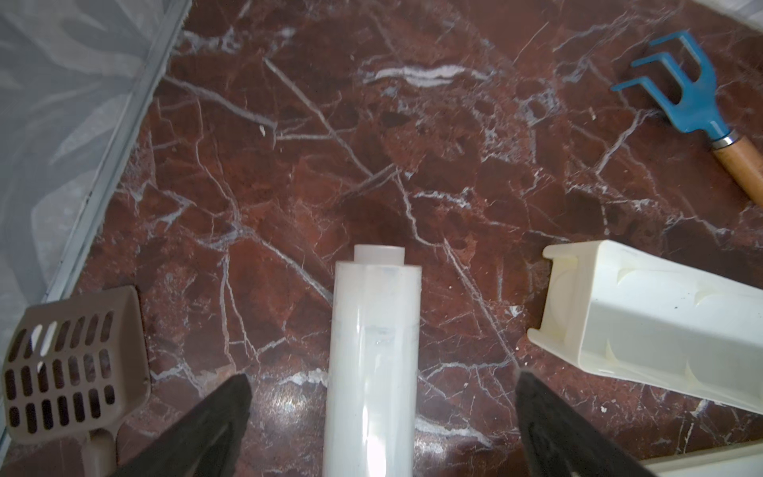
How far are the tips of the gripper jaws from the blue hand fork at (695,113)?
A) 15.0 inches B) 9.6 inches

A

